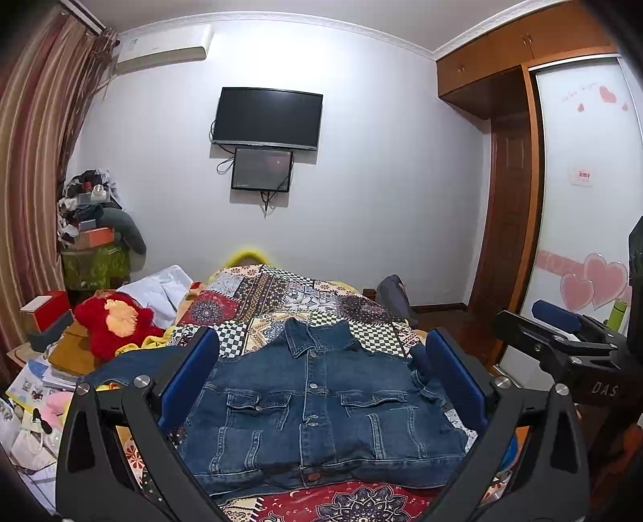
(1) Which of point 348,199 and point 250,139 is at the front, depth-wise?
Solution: point 250,139
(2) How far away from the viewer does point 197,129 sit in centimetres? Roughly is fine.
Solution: 143 cm
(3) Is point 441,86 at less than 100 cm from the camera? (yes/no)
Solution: no
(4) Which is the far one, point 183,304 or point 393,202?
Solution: point 393,202
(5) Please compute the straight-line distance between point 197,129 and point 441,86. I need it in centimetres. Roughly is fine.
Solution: 209 cm
